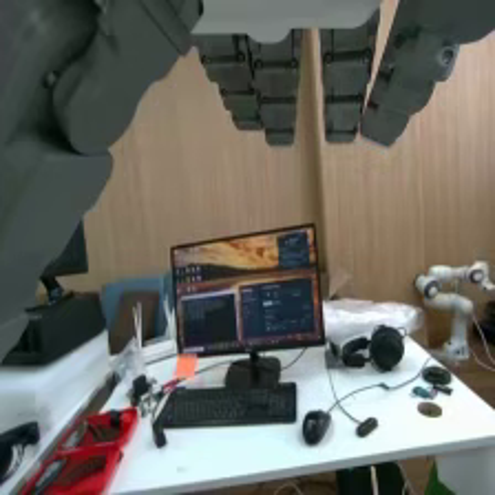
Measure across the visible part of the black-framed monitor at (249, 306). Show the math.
Real size ≈ 50.2 cm
Opposite edges: (177, 313), (318, 301)
Size in pixels = sqrt((318 - 177)^2 + (313 - 301)^2) = 142 px
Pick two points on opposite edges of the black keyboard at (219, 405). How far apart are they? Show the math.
Real size ≈ 42.2 cm
Opposite edges: (161, 408), (294, 402)
Size in pixels = sqrt((294 - 161)^2 + (408 - 402)^2) = 133 px
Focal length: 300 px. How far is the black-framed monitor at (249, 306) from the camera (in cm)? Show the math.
Distance from the camera = focal length * real size / size in pixels = 300 * 50.2 / 142 = 106.1 cm
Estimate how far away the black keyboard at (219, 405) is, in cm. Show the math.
Distance from the camera = focal length * real size / size in pixels = 300 * 42.2 / 133 = 95.2 cm
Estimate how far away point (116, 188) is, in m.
2.684
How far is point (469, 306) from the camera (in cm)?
225.5
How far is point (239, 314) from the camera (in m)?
1.065
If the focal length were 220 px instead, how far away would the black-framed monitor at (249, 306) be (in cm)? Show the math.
Distance from the camera = focal length * real size / size in pixels = 220 * 50.2 / 142 = 77.8 cm
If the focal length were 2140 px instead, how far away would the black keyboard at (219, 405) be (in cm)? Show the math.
Distance from the camera = focal length * real size / size in pixels = 2140 * 42.2 / 133 = 679.0 cm
